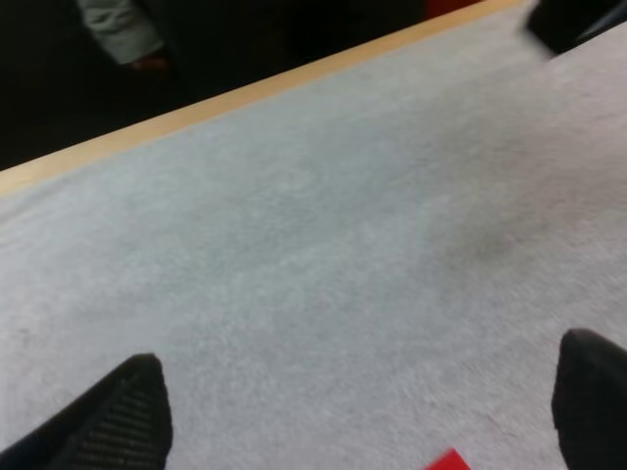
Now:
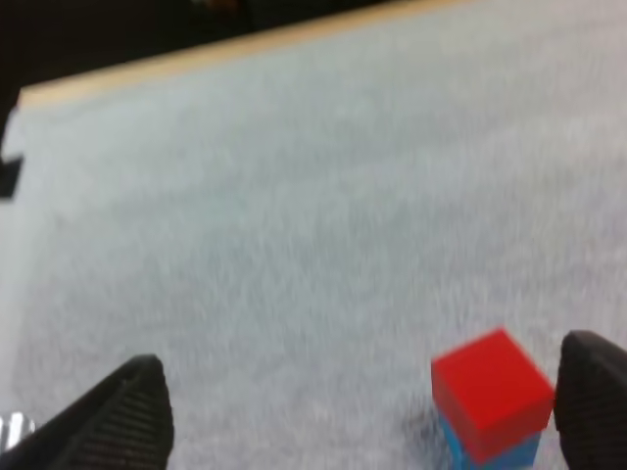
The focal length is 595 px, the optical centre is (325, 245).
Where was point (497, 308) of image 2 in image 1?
[451, 414]
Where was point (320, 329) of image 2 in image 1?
[290, 452]
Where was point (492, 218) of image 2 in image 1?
[439, 313]
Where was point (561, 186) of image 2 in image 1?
[499, 272]
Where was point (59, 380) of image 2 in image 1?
out of view
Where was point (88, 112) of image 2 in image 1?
[37, 218]
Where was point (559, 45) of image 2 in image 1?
[487, 111]
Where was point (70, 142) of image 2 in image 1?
[22, 256]
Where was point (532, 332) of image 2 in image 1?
[484, 437]
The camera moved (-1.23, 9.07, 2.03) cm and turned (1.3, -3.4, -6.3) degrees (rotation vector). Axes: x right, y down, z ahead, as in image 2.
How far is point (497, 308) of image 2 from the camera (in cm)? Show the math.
Same point in image 1: (451, 414)
Lens distortion: small
With the camera's turn undone = (451, 414) rotated by (-1.3, 3.4, 6.3) degrees = (469, 446)
Parallax in y = 446 - 308 = 138 px
Pixels from centre = 446 - 245 = 201 px
Depth = (focal length * move down - pixels from centre * move ahead) / parallax = (595 * 9.07 - 201 * 2.03) / 138 = (5396.65 - 408.03) / 138 = 4988.62 / 138 = 36.1 cm
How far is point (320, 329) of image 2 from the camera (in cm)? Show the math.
Same point in image 1: (290, 452)
Lens distortion: small
With the camera's turn undone = (290, 452) rotated by (-1.3, 3.4, 6.3) degrees = (302, 463)
Parallax in y = 463 - 329 = 134 px
Pixels from centre = 463 - 245 = 218 px
Depth = (focal length * move down - pixels from centre * move ahead) / parallax = (595 * 9.07 - 218 * 2.03) / 134 = (5396.65 - 442.54) / 134 = 4954.11 / 134 = 37.0 cm
